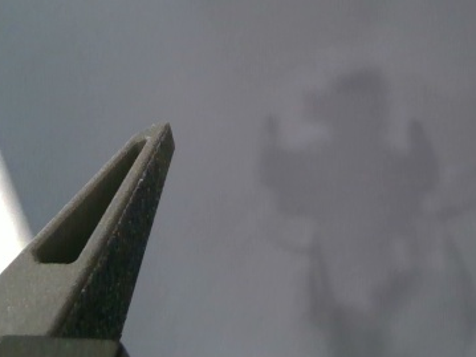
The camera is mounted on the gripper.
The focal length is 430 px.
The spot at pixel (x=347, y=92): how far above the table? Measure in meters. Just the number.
0.000
